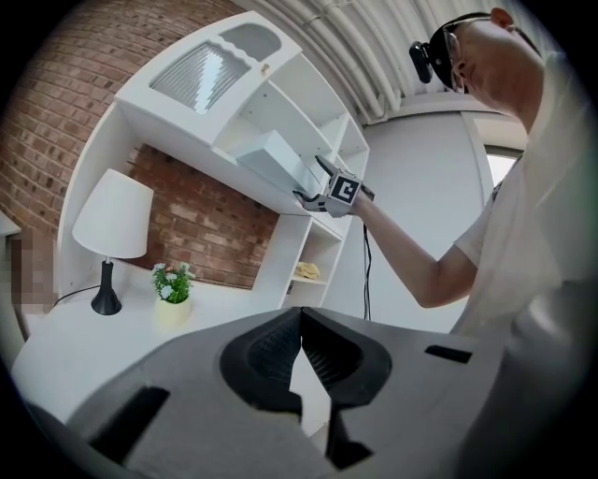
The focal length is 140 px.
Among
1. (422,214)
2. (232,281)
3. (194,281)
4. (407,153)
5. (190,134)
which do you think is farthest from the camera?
(407,153)

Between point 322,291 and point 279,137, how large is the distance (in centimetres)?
68.7

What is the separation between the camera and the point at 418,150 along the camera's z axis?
86.5cm

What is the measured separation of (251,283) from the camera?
761 millimetres

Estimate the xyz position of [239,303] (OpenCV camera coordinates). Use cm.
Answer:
(-30.1, 31.6, 62.8)

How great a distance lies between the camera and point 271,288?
58.1cm

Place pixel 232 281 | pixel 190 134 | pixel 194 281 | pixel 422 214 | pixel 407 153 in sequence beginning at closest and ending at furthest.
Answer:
pixel 190 134, pixel 194 281, pixel 232 281, pixel 422 214, pixel 407 153

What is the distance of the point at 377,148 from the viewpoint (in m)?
1.152

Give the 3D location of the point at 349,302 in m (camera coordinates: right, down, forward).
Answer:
(0.348, 0.447, 0.919)

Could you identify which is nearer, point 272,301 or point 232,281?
point 272,301

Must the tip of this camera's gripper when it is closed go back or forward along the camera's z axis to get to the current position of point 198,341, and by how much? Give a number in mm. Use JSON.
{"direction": "back", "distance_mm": 58}

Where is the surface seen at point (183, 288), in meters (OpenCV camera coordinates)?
(-0.353, 0.148, 0.340)

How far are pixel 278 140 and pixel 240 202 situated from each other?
1.473 ft

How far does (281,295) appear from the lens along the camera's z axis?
528 mm

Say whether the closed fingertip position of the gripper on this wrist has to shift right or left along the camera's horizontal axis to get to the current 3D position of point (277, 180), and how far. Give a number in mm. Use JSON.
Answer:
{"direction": "left", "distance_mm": 74}

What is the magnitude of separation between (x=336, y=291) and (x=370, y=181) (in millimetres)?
957

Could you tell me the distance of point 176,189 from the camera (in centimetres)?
44.3

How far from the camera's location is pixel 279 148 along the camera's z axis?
275mm

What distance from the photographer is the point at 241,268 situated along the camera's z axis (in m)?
0.705

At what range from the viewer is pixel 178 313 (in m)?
0.316

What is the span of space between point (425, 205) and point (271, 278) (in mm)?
1071

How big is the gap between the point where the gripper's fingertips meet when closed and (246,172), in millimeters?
376

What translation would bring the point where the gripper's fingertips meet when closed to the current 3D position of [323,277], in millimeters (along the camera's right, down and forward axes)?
(115, 149, 624)

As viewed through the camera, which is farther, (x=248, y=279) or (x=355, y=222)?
(x=355, y=222)

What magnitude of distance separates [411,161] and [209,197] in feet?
4.689

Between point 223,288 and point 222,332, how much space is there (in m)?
0.616

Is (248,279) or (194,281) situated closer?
(194,281)
